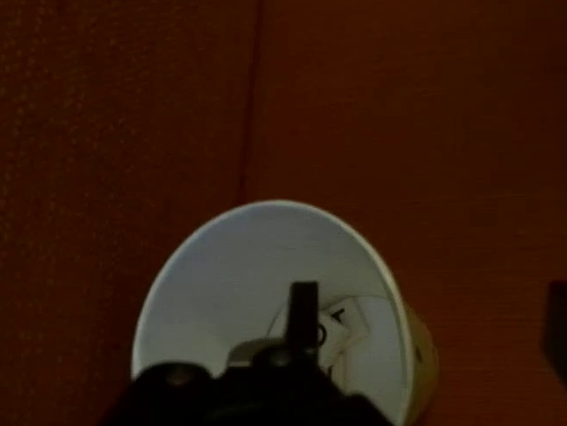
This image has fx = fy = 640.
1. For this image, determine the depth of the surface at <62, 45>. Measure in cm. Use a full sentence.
Looking through the camera, the surface at <62, 45> is about 18.3 centimetres away.
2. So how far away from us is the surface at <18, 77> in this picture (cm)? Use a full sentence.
Relative to the camera, the surface at <18, 77> sits at a depth of 16.7 centimetres.
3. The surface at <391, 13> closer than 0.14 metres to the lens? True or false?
False.
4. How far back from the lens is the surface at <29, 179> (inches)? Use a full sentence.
From the viewpoint of this photo, the surface at <29, 179> is 6.7 inches away.
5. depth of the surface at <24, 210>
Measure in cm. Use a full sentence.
From the lens, the surface at <24, 210> is about 16.9 centimetres away.
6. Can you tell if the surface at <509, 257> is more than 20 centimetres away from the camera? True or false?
True.
